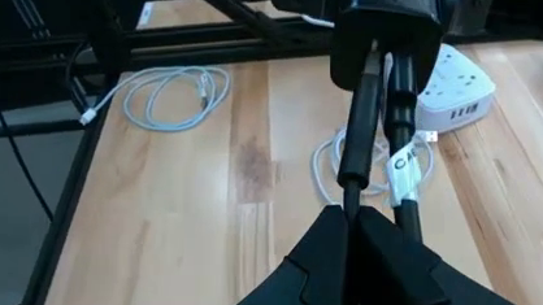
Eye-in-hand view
Q1. Which direction should the white power strip located at (456, 96) be pushed, toward the camera or away from the camera, so it ends up the same distance from the lens as the white tag located at (404, 175)?
A1. toward the camera

Q2. Which way should the white power strip located at (456, 96) slide to get closer to the centre of the photo, left or right?
A2. left

